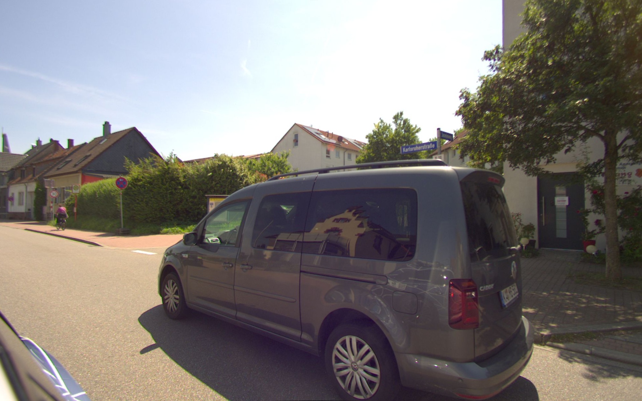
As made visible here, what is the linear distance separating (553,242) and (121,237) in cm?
1809

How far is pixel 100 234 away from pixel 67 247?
5.37 meters

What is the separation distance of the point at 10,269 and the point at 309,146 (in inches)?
1713

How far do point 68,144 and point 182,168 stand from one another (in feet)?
119

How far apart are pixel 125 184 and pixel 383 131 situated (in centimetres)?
3254

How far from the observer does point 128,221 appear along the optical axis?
18.3 meters

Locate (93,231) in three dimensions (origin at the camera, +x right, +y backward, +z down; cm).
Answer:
(-1342, -2016, 186)

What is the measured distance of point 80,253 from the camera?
1140cm

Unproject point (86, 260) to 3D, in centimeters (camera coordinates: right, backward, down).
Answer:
(-666, -966, 171)

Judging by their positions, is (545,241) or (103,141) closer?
(545,241)

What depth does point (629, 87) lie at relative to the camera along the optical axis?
177 inches

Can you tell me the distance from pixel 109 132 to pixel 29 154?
28.5 meters

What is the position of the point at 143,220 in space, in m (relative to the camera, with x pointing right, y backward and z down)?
(-9.22, -17.84, 1.07)

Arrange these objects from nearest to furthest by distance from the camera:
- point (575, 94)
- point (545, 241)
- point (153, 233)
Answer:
point (545, 241), point (575, 94), point (153, 233)

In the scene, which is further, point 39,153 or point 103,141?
point 39,153

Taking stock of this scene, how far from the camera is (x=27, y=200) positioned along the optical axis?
1590 inches

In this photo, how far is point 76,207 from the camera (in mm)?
26518

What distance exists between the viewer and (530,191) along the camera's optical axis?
1895 millimetres

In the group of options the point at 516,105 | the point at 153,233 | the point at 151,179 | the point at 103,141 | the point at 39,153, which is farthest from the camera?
the point at 39,153

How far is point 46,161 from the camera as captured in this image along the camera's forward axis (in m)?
39.9

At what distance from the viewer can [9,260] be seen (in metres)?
9.54

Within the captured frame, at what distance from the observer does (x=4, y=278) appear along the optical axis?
7.00 metres

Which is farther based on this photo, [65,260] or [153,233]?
[153,233]
